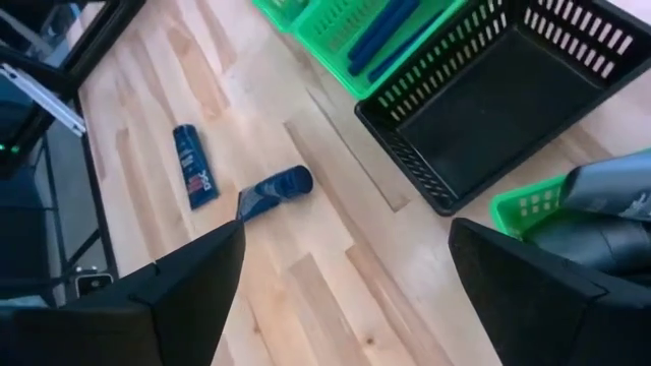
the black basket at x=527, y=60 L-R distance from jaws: right: 6 inches
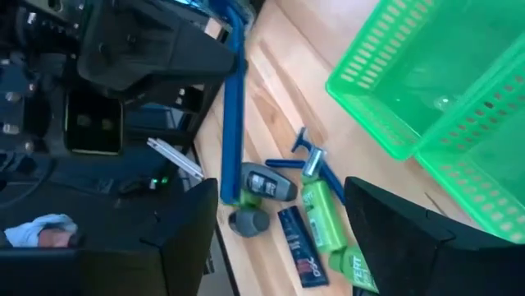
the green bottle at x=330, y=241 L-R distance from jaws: right: 3 inches
